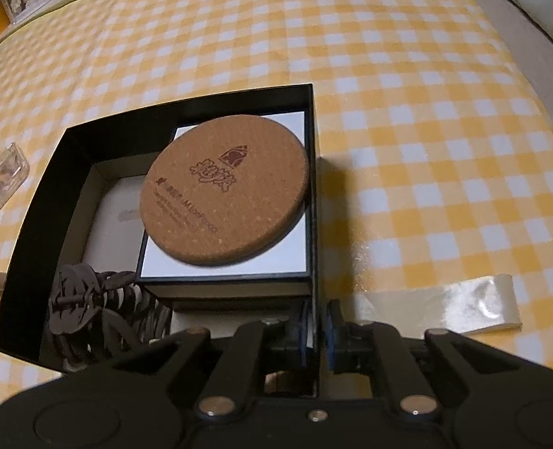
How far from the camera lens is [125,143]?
0.245 meters

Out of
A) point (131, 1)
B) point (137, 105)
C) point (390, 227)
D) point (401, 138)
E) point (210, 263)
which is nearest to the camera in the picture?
point (210, 263)

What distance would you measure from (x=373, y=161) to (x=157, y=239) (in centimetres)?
15.7

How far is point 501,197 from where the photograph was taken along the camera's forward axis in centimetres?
20.7

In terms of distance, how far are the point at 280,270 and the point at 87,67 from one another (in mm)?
407

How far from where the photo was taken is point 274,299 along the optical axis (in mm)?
174

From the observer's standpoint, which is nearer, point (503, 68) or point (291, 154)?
point (291, 154)

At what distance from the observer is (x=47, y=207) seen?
21.0cm

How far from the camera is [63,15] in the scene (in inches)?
19.08

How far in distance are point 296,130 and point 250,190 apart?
52mm

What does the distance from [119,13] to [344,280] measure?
510mm

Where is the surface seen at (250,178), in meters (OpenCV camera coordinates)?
(-0.014, -0.024, 0.178)

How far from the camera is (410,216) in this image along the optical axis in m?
0.214

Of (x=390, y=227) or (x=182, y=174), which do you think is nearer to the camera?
(x=182, y=174)

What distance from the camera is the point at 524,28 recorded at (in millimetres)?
298

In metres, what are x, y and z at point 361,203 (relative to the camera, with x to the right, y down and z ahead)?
(0.057, -0.014, 0.225)

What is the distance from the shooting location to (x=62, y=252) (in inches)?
8.79

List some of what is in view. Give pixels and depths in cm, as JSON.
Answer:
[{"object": "black box", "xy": [313, 197], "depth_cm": 16.3}, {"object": "hair clip", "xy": [82, 303], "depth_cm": 17.0}, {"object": "round cork coaster", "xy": [223, 194], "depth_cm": 17.6}]
